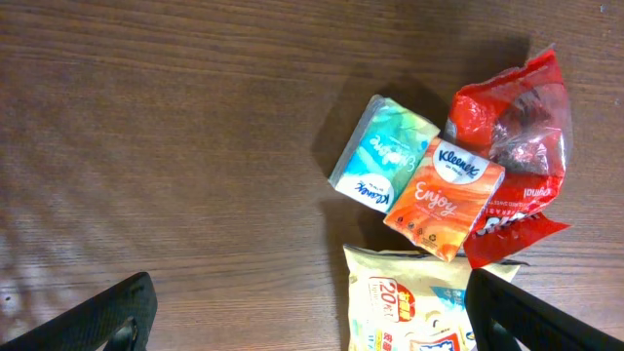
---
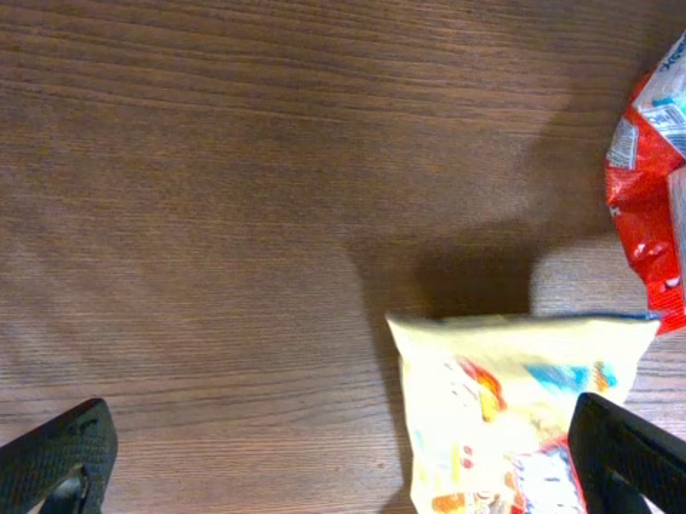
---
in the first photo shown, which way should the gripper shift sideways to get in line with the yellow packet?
Right.

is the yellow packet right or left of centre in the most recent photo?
Right.

